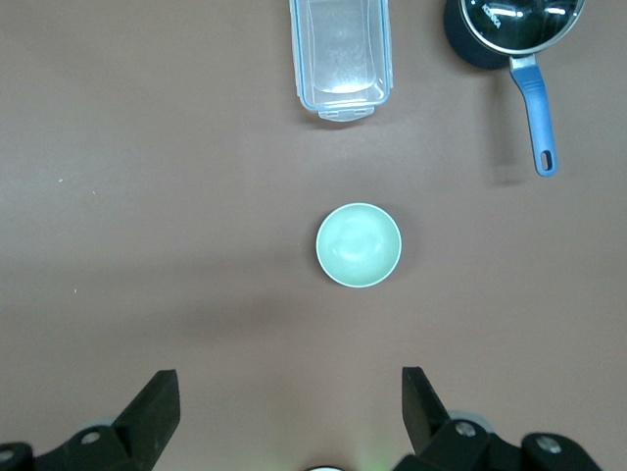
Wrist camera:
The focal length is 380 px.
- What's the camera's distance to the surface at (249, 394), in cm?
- The surface at (249, 394) sits 68.5 cm from the camera.
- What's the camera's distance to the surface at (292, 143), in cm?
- The surface at (292, 143) sits 62.7 cm from the camera.
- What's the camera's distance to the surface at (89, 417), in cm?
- The surface at (89, 417) sits 69.5 cm from the camera.
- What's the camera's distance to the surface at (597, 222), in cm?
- The surface at (597, 222) sits 63.6 cm from the camera.
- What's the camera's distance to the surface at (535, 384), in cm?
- The surface at (535, 384) sits 67.7 cm from the camera.
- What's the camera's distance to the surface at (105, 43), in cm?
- The surface at (105, 43) sits 60.7 cm from the camera.
